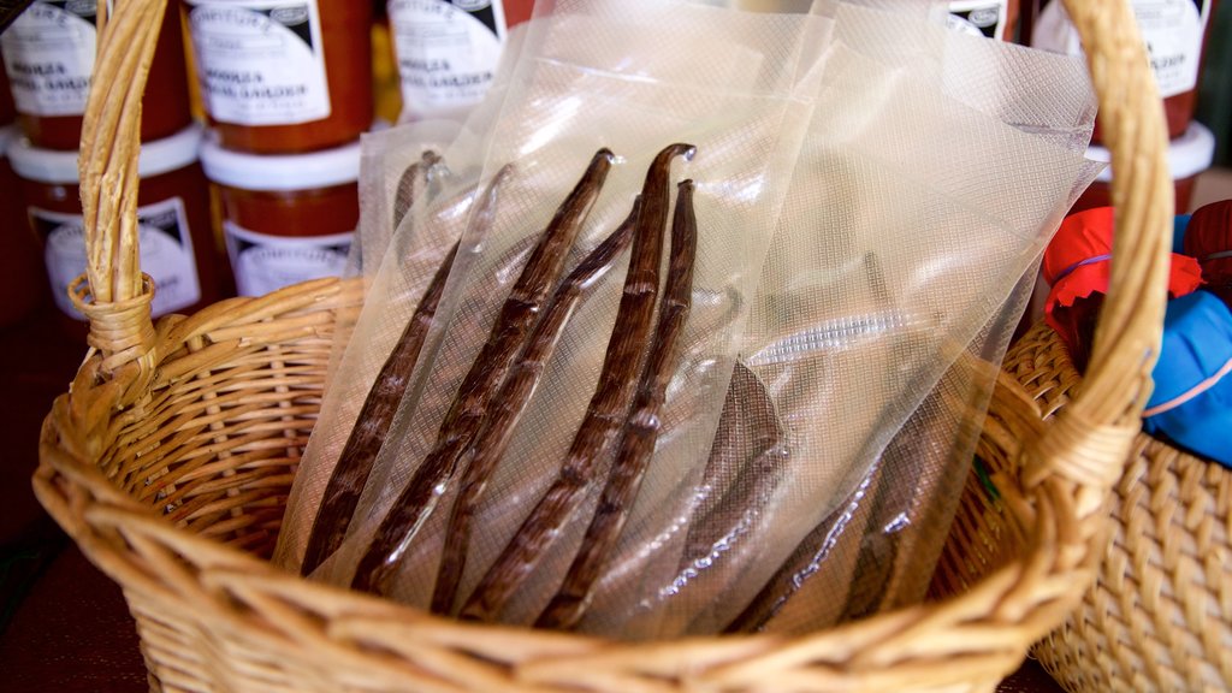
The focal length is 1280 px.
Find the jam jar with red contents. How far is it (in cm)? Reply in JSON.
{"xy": [285, 213], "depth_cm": 51.9}
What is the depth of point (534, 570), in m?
0.353
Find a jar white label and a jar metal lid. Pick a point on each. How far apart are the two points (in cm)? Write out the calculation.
Jar white label: at (153, 254), depth: about 52.9 cm
Jar metal lid: at (280, 167), depth: about 50.5 cm
Difference in the image plane: about 6.8 cm
Depth difference = 52.9 - 50.5 = 2.4 cm
Distance = sqrt(difference in the image plane^2 + depth difference^2) = sqrt(6.8^2 + 2.4^2) = 7.2 cm
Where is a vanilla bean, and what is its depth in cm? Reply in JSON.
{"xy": [598, 407], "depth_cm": 37.1}
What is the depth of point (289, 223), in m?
0.521
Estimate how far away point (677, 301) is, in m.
0.391
